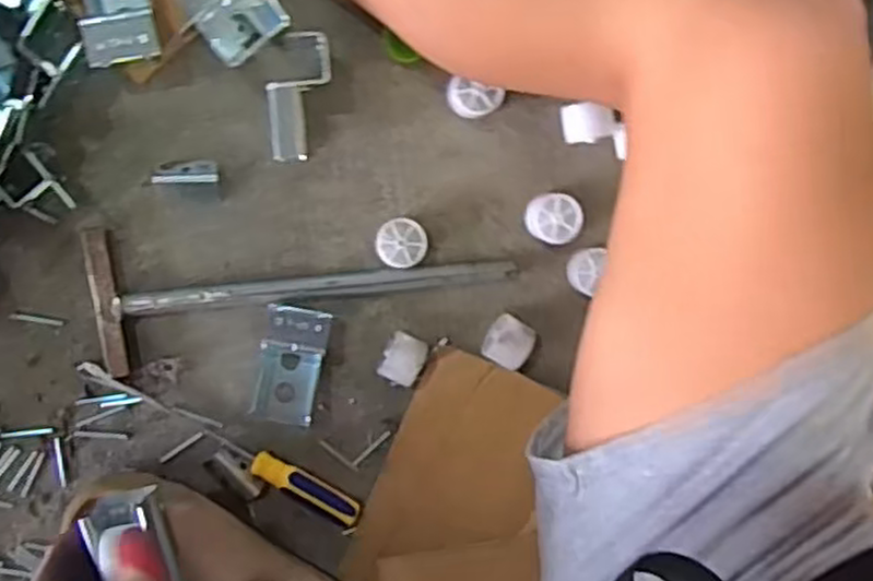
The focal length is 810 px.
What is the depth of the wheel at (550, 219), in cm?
58.9
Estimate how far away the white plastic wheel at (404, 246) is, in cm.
58.6
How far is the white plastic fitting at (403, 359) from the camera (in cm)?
59.6
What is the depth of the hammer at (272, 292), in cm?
58.7
